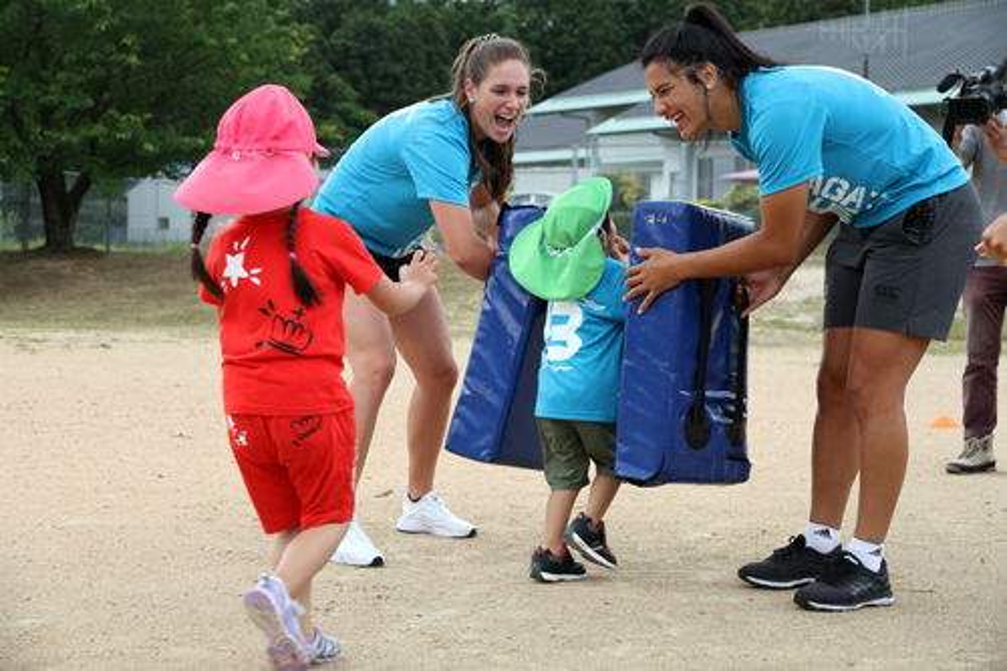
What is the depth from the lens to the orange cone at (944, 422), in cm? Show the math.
Edge pixels: (926, 425), (962, 425)
Physical size across the view ≈ 24.6 cm
Apparent size = 962 − 926 = 36 px
Focal length ≈ 1070 px
Depth = focal length × physical size ÷ apparent size = 1070 × 24.6 ÷ 36 = 731.2 cm
